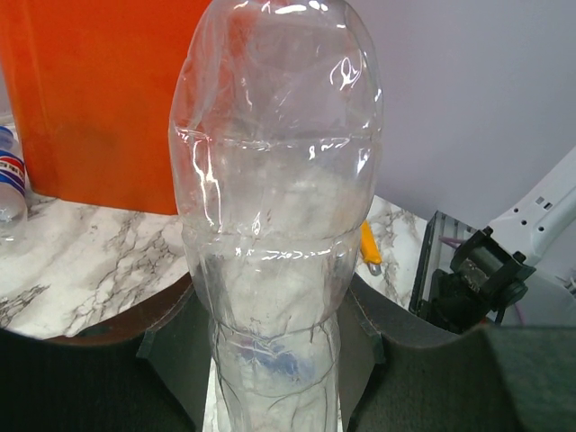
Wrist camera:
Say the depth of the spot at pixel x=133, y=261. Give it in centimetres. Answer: 43.3 cm
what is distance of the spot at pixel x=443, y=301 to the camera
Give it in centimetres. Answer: 49.6 cm
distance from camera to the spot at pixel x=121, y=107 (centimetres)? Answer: 40.2 cm
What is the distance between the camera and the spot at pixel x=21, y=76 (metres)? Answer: 0.374 m
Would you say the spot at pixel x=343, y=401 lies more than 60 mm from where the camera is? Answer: Yes
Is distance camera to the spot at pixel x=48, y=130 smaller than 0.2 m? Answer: No
